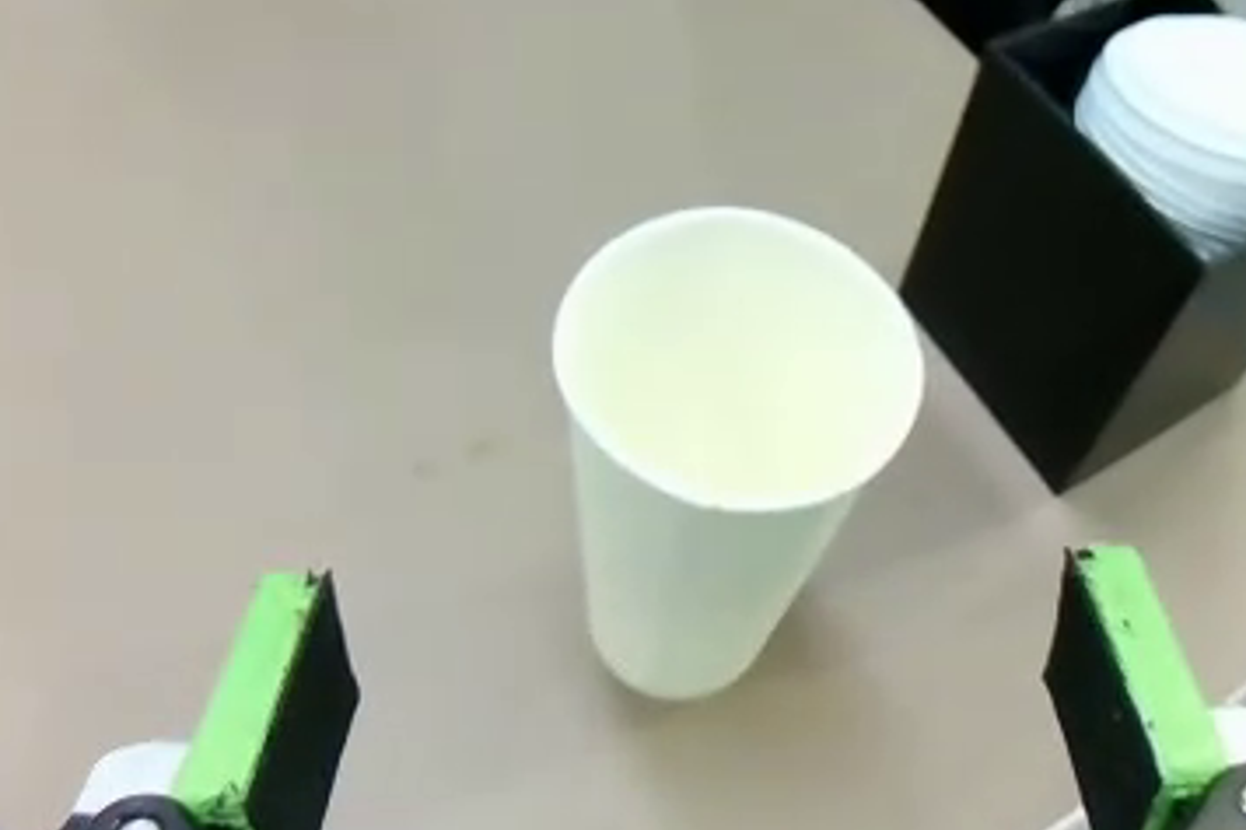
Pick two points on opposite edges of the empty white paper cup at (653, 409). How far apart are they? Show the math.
Physical size ≈ 8.1 cm
Edge pixels: (555, 342), (835, 533)
Size in the image = √((835 - 555)² + (533 - 342)²) = 339 px
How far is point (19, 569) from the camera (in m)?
0.42
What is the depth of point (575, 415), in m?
0.29
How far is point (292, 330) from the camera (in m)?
0.49
